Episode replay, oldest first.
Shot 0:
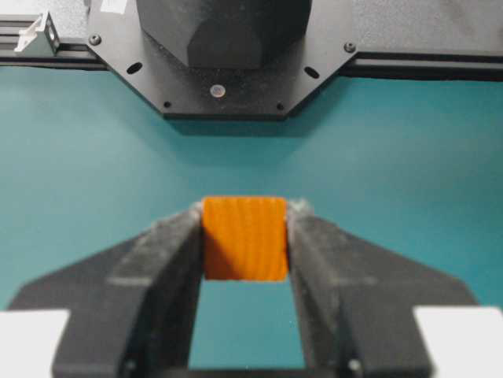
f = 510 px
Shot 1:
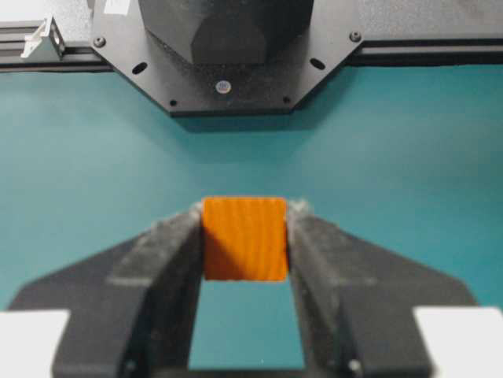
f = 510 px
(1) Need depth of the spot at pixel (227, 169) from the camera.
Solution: That's 326 mm.
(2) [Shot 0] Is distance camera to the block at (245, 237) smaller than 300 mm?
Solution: yep
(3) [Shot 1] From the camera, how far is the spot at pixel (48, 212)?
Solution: The depth is 307 mm.
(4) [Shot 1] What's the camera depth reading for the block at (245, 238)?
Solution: Close to 142 mm.
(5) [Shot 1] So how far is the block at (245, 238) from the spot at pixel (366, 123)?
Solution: They're about 227 mm apart.
